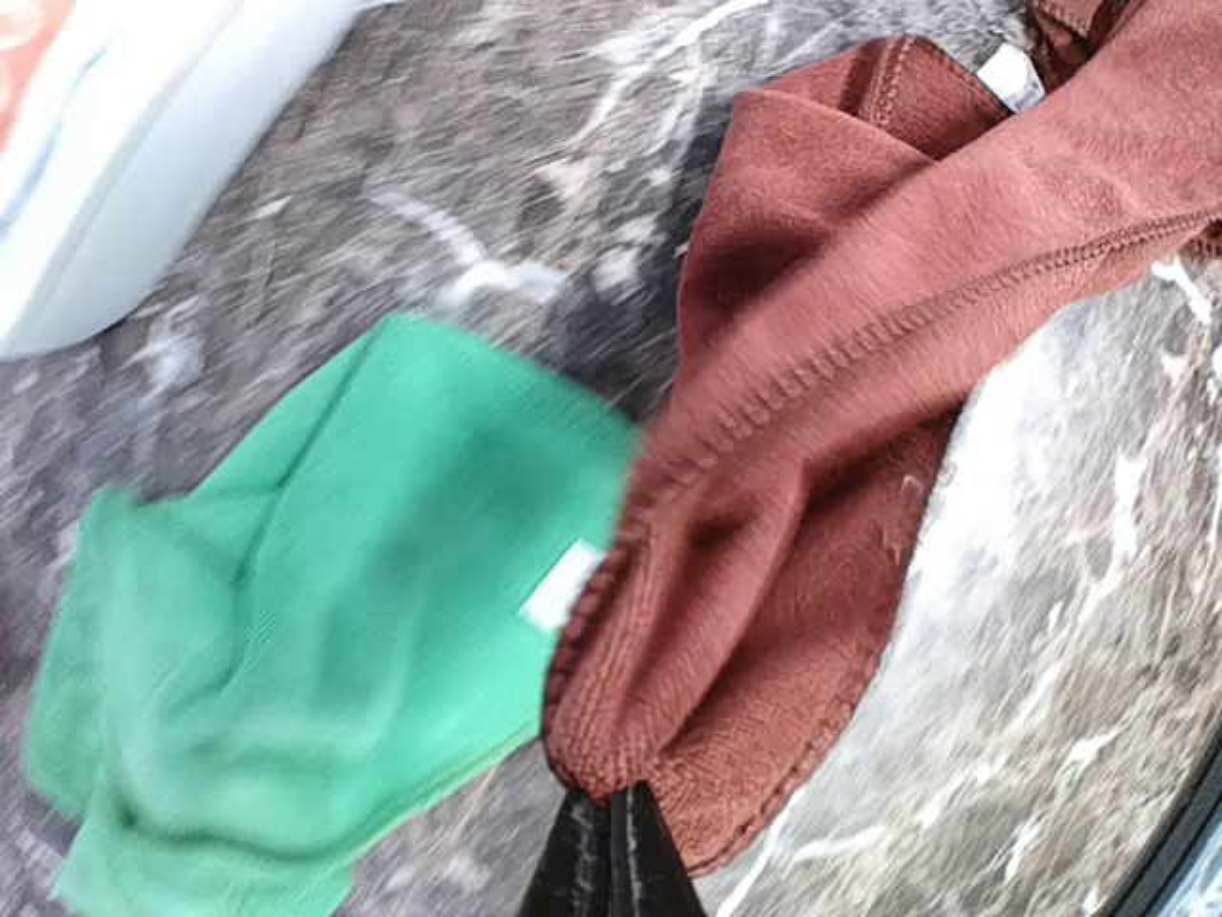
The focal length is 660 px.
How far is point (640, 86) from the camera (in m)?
0.19
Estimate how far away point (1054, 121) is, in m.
0.16
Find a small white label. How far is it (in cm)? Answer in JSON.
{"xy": [537, 610], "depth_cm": 18.9}
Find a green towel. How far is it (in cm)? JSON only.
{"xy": [294, 650], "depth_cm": 16.5}
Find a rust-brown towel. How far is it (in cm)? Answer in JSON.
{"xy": [892, 230], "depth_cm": 14.4}
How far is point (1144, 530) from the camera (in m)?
0.19
